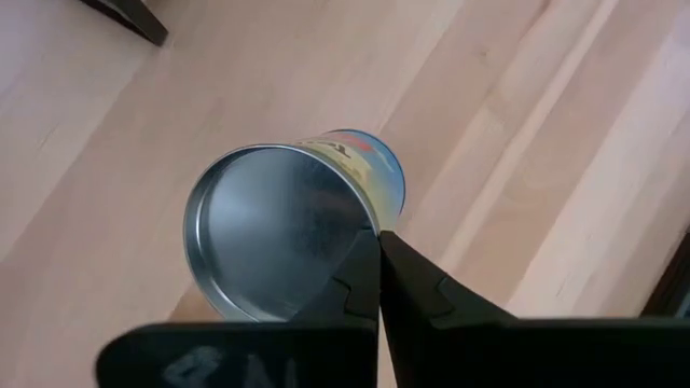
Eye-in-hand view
(1) For this image, determine the depth of the point at (x=147, y=280). No need to be exact.
Solution: 0.21 m
(2) Which is closer to the camera if you compare the point at (x=506, y=233) and the point at (x=401, y=362)?
Solution: the point at (x=401, y=362)
(3) I wonder if the point at (x=95, y=215) is further away from the camera than the point at (x=532, y=282).
Solution: no
(4) What's the 3D distance the point at (x=418, y=129) to the point at (x=532, y=282)? No need to be exact.
Solution: 0.14 m
(5) Would the point at (x=15, y=225) be more than 0.1 m from the camera in this shot?
Solution: yes
(6) What's the range from the camera to the point at (x=418, y=129)? No need to be exact.
Solution: 0.23 m
